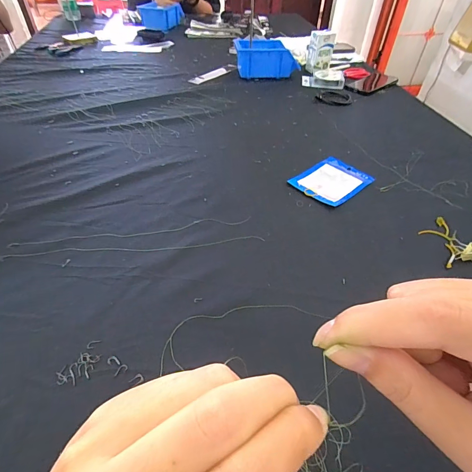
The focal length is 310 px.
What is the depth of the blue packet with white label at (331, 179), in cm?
55.5
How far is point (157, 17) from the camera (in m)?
1.266
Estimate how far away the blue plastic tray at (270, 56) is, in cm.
91.2
